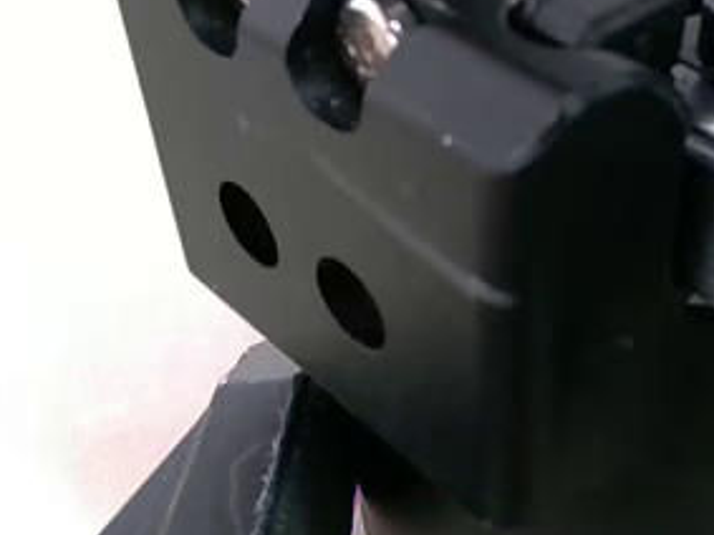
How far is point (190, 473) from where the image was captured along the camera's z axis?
0.222ft

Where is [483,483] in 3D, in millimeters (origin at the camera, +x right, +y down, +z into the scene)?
(7, 11, 53)

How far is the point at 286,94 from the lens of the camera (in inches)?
2.04

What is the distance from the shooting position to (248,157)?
0.185ft

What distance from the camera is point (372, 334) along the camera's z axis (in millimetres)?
56

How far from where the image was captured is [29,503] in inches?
4.18

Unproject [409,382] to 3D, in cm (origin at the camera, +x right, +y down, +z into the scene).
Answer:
(0.3, 0.6, 5.3)

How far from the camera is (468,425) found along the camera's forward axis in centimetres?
5.1

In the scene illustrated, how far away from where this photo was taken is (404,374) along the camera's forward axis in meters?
0.05

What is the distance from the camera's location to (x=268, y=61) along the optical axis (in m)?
0.05

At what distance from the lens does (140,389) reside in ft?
0.38
